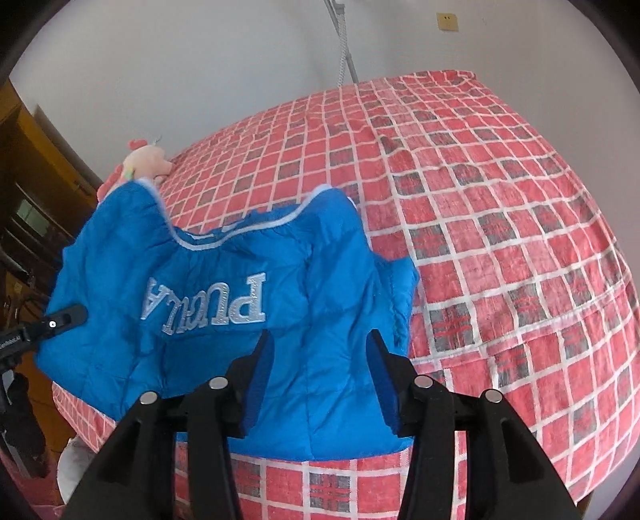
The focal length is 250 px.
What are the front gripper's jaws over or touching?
Blue padded fabric with white lettering
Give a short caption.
Black robot grippers work above a red checked cover in a room with pale walls.
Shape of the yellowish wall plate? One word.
Rectangular
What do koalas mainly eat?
Eucalyptus leaves
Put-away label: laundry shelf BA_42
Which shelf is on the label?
Shelf BA_42
From the camera, how far is the bed near (500, 240)?
22.8 centimeters
